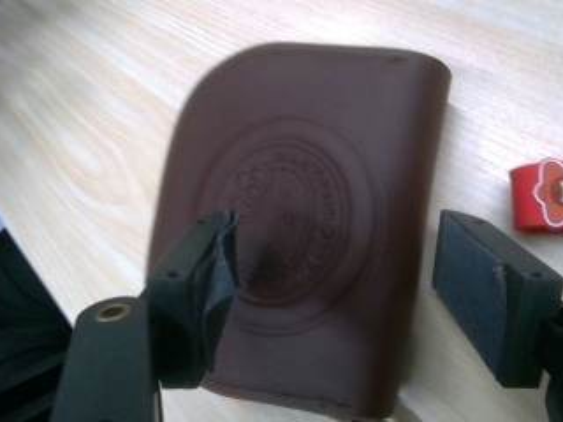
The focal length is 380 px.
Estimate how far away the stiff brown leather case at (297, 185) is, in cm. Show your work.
True size ≈ 10.6 cm
Edges: (262, 400), (321, 46)
Apparent size = √((321 − 262)² + (400 − 46)²) = 359 px
Depth = focal length × true size ÷ apparent size = 380 × 10.6 ÷ 359 = 11.2 cm
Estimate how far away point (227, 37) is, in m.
0.17
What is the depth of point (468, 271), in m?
0.08
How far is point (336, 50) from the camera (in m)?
0.11
